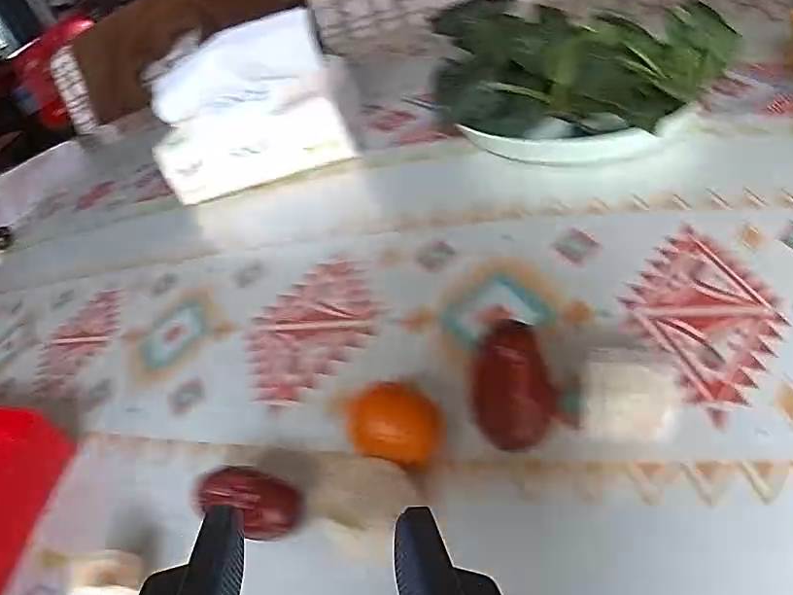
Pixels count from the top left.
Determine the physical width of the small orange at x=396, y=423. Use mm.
Close to 34 mm.
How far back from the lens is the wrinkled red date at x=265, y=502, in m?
Its depth is about 0.208 m.
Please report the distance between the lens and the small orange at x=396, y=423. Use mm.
Looks like 201 mm.
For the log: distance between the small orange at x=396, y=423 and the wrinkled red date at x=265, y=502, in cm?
Best guess: 5.4 cm.
